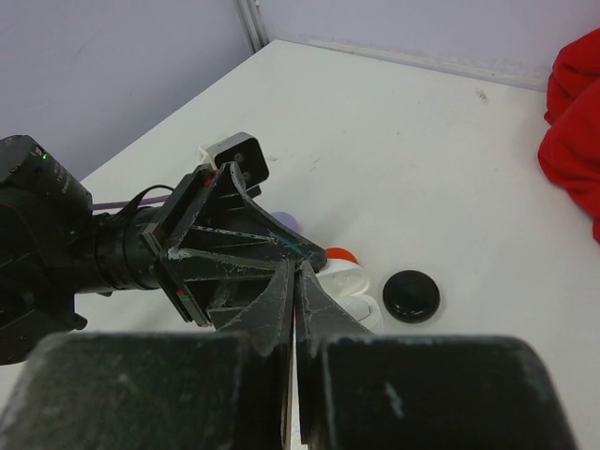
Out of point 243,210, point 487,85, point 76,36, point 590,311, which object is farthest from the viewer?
point 76,36

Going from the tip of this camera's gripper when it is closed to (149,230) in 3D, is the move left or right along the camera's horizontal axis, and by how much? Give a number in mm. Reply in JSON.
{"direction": "left", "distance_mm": 79}

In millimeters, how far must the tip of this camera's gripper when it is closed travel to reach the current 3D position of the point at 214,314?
87

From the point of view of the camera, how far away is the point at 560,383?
0.266 meters

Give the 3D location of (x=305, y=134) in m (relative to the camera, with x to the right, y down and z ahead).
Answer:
(0.007, -0.131, 0.523)

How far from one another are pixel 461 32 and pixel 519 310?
372 millimetres

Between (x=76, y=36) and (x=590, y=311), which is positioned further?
(x=76, y=36)

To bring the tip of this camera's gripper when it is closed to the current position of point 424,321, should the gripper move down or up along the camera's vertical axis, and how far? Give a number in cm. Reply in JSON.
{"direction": "down", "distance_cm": 6.6}

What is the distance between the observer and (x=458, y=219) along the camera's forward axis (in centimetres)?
37.3

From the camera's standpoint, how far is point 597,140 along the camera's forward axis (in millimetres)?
315

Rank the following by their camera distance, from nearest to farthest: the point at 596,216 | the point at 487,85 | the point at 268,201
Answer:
the point at 596,216 → the point at 268,201 → the point at 487,85

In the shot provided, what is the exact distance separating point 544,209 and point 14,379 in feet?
1.867

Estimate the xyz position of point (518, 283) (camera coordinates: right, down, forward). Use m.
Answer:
(0.192, 0.050, 0.318)

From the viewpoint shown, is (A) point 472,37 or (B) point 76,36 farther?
(B) point 76,36

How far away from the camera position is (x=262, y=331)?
0.078 meters

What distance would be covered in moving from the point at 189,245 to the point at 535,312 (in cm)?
28.1

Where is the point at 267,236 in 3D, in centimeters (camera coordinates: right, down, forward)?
(-1.8, 0.6, 20.6)

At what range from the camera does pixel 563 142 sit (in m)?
0.343

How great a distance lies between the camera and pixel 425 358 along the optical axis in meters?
0.033

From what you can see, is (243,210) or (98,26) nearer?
(243,210)

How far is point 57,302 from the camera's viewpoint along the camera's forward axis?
0.253 meters

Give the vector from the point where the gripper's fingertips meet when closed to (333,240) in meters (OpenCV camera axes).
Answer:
(0.038, -0.001, 0.246)

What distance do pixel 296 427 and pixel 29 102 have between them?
2.158ft

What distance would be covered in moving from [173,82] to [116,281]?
1.819 ft

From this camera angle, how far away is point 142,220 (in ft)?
0.776

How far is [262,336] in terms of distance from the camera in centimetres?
7.6

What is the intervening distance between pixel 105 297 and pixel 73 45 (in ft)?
1.317
